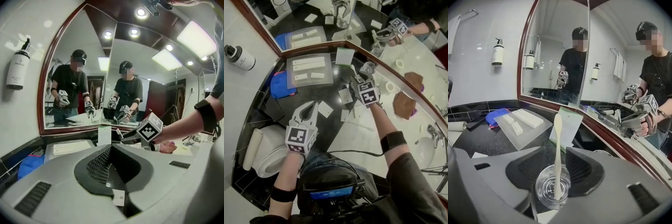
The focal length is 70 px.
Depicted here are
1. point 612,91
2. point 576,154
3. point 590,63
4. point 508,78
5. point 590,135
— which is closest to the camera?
point 576,154

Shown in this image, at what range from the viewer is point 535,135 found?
23.1 cm

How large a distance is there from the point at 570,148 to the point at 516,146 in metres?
0.176

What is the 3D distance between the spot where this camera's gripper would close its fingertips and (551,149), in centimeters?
14.6

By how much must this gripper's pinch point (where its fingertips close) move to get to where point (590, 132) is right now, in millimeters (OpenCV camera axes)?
(115, 14, 103)

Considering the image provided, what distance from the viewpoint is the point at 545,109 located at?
33.5 centimetres

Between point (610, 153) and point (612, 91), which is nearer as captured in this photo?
point (610, 153)

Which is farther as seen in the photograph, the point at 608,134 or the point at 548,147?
the point at 548,147

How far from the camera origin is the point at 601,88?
2.387ft

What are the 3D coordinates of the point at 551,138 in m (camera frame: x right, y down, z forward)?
(-0.034, 0.109, 0.256)

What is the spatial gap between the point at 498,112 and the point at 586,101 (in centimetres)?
79.4

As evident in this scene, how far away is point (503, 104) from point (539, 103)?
287 mm

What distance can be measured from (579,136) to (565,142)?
7.3cm

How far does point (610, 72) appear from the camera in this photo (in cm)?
68.1

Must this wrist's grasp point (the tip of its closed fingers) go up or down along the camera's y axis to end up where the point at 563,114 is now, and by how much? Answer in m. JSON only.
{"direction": "up", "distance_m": 0.047}

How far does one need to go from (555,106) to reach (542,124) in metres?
0.102

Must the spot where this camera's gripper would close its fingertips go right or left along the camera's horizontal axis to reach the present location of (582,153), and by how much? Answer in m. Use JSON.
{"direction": "right", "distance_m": 0.045}

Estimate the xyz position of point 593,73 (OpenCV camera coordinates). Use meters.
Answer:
(0.319, -0.362, 0.543)

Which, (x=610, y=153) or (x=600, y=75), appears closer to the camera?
(x=610, y=153)

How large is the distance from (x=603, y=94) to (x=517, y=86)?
961 millimetres

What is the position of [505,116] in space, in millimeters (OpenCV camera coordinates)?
(-270, 22, 270)

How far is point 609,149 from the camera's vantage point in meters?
0.142

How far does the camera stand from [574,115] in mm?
210

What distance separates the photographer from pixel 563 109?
235mm

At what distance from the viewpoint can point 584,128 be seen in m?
0.227

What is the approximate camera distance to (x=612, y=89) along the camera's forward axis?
2.839 ft

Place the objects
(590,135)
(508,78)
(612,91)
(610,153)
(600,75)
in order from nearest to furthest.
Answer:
(610,153), (590,135), (508,78), (600,75), (612,91)
